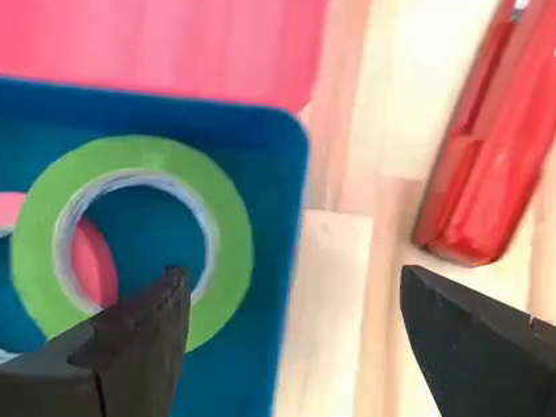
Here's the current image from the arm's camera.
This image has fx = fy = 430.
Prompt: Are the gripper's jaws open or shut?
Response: Open

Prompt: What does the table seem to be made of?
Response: Light wood

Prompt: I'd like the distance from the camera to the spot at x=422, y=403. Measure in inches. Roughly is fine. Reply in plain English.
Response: Its depth is about 10 in.

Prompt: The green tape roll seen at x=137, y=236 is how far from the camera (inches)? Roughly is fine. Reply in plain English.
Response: The camera is 10 in from the green tape roll seen at x=137, y=236.

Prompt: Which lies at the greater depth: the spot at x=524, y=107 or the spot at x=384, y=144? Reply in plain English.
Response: I think the spot at x=384, y=144.

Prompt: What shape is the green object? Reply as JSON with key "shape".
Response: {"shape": "ring"}

